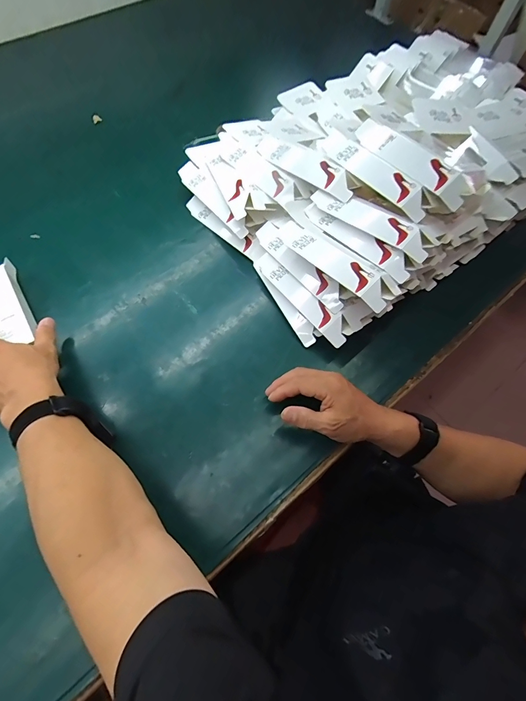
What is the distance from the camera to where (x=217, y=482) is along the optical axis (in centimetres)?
41.3

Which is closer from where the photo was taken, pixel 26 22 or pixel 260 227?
pixel 260 227

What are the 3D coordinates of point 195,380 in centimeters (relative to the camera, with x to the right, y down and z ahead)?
(-9.6, 4.2, 46.2)

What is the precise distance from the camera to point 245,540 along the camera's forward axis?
0.39 m

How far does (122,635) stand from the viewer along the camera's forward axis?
0.21 meters

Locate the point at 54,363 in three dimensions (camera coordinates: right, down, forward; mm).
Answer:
(-261, 16, 410)

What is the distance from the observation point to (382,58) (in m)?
0.66

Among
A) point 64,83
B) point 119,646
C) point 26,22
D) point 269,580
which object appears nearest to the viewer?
point 119,646

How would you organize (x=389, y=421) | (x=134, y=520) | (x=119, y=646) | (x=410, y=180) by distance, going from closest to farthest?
(x=119, y=646)
(x=134, y=520)
(x=389, y=421)
(x=410, y=180)

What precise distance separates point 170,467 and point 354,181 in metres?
0.47

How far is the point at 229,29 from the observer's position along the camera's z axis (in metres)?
1.05

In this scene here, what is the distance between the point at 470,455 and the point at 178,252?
520 millimetres

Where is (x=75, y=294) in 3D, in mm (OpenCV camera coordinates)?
(-297, -88, 517)

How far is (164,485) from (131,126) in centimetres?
73.0

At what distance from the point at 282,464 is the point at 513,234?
0.75m

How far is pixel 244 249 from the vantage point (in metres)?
0.56

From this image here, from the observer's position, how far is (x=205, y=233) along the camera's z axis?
1.902ft

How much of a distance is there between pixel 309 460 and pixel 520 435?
1.87m

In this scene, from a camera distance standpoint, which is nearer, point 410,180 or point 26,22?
point 410,180

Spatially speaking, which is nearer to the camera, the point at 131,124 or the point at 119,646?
the point at 119,646

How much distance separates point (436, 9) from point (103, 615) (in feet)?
5.11

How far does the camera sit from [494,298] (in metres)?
0.97

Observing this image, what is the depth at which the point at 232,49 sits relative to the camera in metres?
1.08
